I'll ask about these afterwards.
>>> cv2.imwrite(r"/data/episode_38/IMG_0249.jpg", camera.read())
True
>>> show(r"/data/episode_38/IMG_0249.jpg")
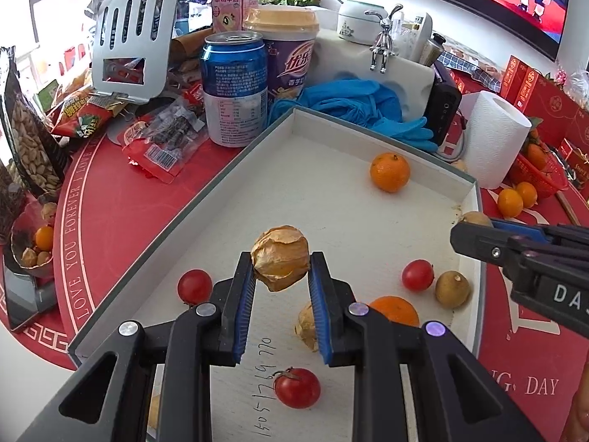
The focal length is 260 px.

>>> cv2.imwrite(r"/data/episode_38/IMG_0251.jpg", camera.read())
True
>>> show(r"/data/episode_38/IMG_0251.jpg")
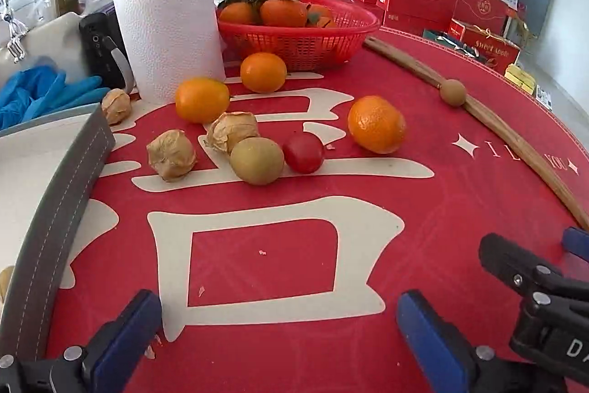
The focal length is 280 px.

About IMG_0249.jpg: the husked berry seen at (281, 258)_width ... 24 mm.
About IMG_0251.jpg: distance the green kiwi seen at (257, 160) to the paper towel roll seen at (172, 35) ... 123 mm.
